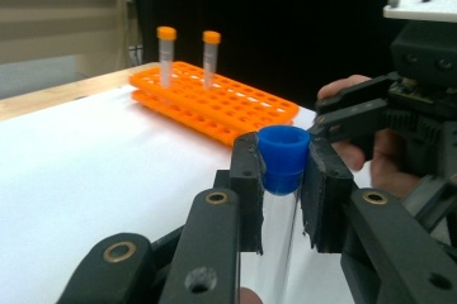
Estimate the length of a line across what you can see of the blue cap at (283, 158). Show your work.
Actual size ≈ 2.9 cm
Endpoints: (283, 126), (283, 194)
Size in pixels = 194 − 126 = 68 px
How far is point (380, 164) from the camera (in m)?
0.217
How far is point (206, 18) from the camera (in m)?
1.260
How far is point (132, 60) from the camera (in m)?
1.790
